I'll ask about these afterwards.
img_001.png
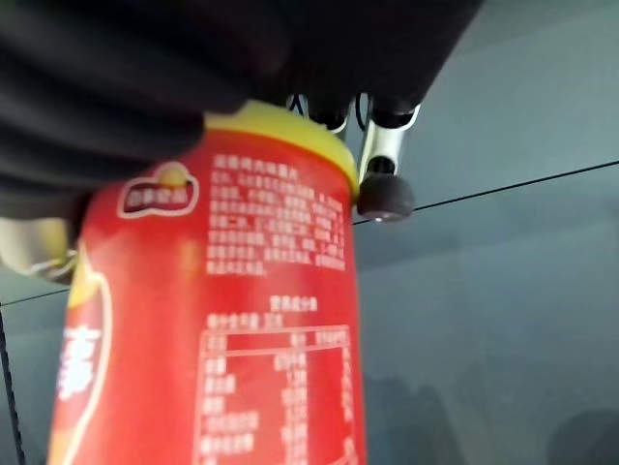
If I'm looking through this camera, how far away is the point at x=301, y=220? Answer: 2.7 in
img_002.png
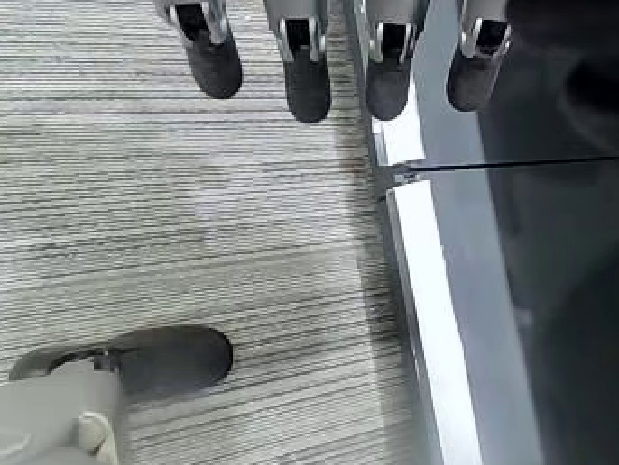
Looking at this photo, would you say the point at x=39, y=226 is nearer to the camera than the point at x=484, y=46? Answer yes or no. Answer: no
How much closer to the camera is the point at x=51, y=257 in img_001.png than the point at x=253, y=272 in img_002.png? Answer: 20.4 in
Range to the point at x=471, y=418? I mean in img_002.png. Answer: 19.2 in
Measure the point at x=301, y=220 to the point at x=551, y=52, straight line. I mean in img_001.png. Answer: 11.2 in
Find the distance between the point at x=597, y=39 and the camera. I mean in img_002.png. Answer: 2.2 in
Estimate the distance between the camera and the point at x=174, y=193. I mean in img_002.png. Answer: 22.8 in
